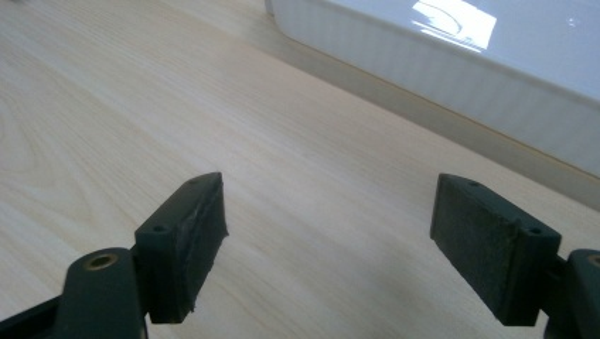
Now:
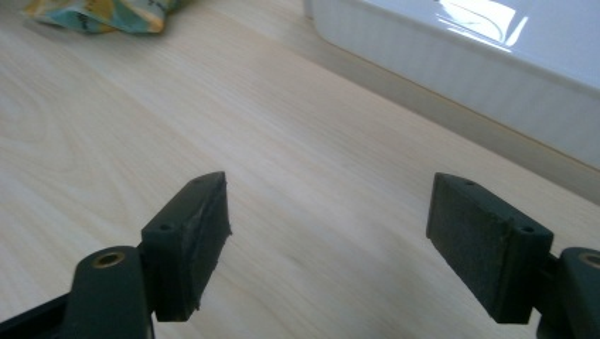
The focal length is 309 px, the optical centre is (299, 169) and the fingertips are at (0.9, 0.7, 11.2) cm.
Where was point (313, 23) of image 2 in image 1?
[274, 19]
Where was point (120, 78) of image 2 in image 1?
[82, 77]
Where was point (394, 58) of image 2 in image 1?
[370, 60]
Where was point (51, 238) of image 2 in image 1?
[13, 239]
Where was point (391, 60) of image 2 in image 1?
[367, 61]
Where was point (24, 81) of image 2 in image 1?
out of view
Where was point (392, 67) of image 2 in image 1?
[368, 67]
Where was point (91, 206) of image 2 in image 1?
[54, 207]
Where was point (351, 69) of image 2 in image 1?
[320, 68]
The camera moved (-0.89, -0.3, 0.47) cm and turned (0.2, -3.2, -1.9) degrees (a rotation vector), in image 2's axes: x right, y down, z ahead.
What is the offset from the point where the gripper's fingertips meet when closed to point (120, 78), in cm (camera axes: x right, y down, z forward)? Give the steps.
In image 1: (82, 77)
Lens distortion: small
Without the rotation = (82, 77) rotated by (-0.2, 3.2, 1.9) degrees = (110, 75)
Shift in x = 110 - 120 = -10 px
Pixels from centre = 110 - 299 = -189 px
Depth = (focal length · move right - pixels from centre · move ahead) / shift = (309 · (-0.89) - (-189) · 0.47) / (-10) = (-275.01 - (-88.83)) / (-10) = -186.18 / (-10) = 18.6 cm
Right of the camera = (x - centre x) · depth / focal length = (120 - 299) · 18.6 / 309 = -10.8 cm
Down from the camera = (y - centre y) · depth / focal length = (78 - 169) · 18.6 / 309 = -5.5 cm
From the fingertips = (right, down, depth) - fingertips = (-10.8, -5.5, 18.6) - (0.9, 0.7, 11.2) = (-11.7, -6.2, 7.4) cm
Between the fingers? no
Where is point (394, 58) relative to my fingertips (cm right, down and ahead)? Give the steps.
In image 1: (370, 60)
Lens distortion: small
Without the rotation = (370, 60) rotated by (-0.2, 3.2, 1.9) degrees = (392, 62)
Shift in y = 62 - 58 = 4 px, too small to triangulate
Depth ≈ 15.5 cm
Right of the camera = (x - centre x) · depth / focal length = (394 - 299) · 15.5 / 309 = 4.8 cm
Down from the camera = (y - centre y) · depth / focal length = (58 - 169) · 15.5 / 309 = -5.6 cm
From the fingertips = (right, down, depth) - fingertips = (4.8, -5.6, 15.5) - (0.9, 0.7, 11.2) = (3.9, -6.3, 4.3) cm
Between the fingers? no
